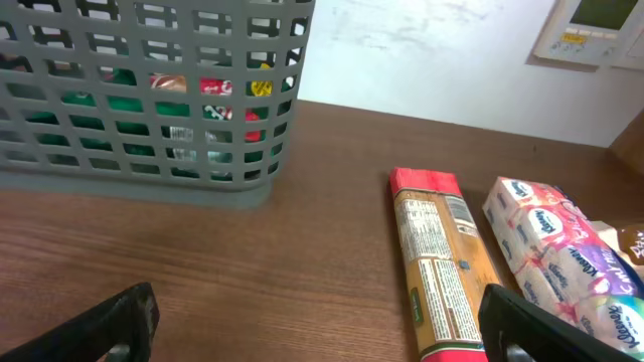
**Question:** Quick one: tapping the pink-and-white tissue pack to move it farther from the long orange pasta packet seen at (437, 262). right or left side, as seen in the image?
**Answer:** Left.

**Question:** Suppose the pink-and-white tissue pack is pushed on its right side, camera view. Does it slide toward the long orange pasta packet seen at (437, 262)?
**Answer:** Yes.

